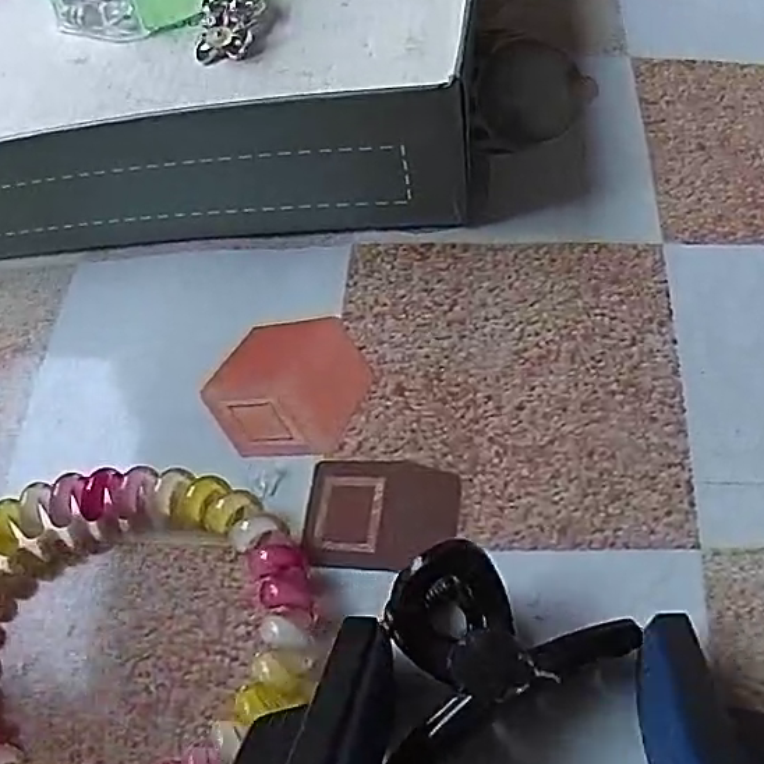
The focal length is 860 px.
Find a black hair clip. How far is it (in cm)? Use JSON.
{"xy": [481, 662], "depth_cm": 11.6}
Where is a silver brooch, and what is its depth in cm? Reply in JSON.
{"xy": [234, 14], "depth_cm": 20.0}
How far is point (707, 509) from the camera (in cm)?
14.0
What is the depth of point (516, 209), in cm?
17.6
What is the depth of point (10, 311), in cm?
16.6
